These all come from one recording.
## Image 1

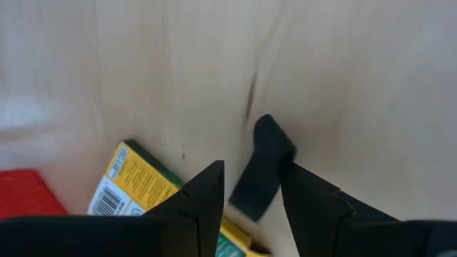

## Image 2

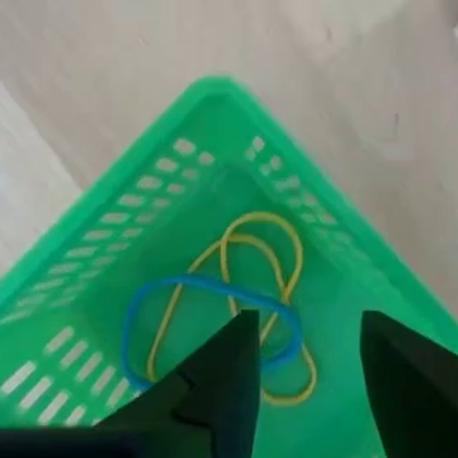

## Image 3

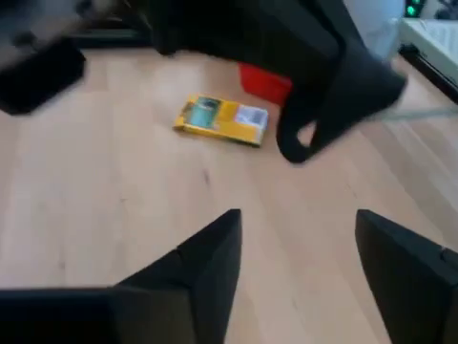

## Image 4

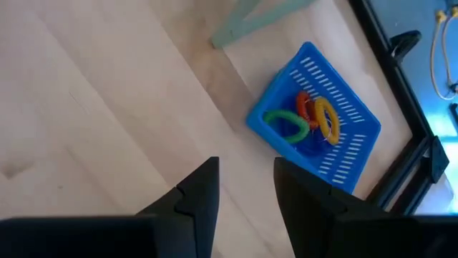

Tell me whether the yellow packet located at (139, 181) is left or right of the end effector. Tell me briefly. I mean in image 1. My answer: left.
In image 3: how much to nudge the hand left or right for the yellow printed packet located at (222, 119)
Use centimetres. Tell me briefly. Just about 7.7 cm to the left.
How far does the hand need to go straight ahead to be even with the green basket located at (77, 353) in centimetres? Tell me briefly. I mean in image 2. Something like 4.1 cm.
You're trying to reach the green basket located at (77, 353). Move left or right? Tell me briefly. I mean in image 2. Left for the green basket located at (77, 353).
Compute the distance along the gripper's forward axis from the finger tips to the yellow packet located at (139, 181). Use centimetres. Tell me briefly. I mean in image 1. Approx. 2.4 cm.
